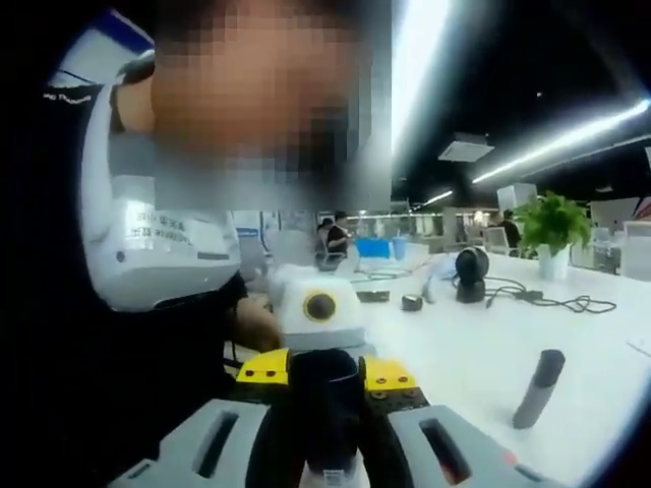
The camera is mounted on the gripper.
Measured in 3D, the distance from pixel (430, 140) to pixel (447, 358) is 3.91 m.
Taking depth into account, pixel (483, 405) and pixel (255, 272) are 2.05 m apart.
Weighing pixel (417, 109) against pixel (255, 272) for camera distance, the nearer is pixel (255, 272).
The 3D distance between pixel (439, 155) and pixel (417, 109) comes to 1.46 m.
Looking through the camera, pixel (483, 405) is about 0.14 m away.
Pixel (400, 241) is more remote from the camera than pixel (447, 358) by 1.16 m.
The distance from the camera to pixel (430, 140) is 3.18 m.
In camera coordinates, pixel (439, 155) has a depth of 3.50 m.
